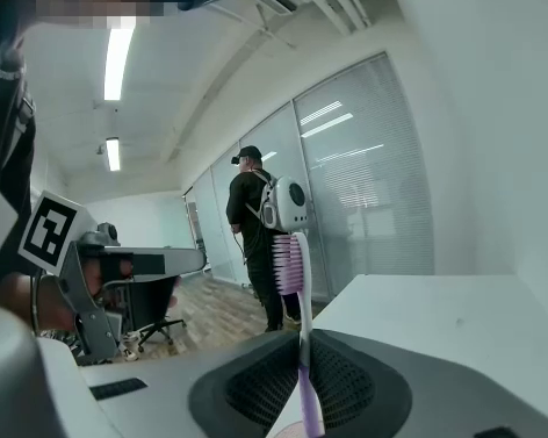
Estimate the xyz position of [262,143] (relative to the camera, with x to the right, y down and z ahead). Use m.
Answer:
(-0.158, -0.974, 2.251)

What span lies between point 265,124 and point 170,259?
236.4cm

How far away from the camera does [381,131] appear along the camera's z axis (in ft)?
4.010

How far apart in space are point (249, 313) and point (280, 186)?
1639 millimetres

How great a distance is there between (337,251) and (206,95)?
11.186 feet

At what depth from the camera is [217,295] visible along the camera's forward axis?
9.611 ft

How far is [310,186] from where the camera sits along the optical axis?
71.33 inches

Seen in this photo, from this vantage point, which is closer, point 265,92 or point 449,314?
point 449,314

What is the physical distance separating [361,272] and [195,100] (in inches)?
138.50

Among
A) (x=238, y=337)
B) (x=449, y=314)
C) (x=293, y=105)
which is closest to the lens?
(x=449, y=314)

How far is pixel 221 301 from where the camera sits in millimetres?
2617

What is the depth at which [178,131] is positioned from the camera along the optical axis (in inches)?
134.76

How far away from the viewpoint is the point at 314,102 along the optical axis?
1.641 metres

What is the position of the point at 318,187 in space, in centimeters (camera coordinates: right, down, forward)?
(44.5, -32.6, 174.7)

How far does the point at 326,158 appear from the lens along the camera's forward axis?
163.6 cm

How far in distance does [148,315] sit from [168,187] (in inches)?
212.94

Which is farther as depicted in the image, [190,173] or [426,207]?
[190,173]

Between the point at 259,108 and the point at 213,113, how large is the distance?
1.371 meters

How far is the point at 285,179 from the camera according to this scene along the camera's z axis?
1.325 m

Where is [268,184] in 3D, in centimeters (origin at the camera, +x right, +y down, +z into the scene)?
(-4.2, -26.5, 135.4)

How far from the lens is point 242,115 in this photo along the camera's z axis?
2.491 m

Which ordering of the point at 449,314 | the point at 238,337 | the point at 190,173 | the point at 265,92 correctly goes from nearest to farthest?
1. the point at 449,314
2. the point at 238,337
3. the point at 265,92
4. the point at 190,173

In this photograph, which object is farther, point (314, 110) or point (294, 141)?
point (294, 141)
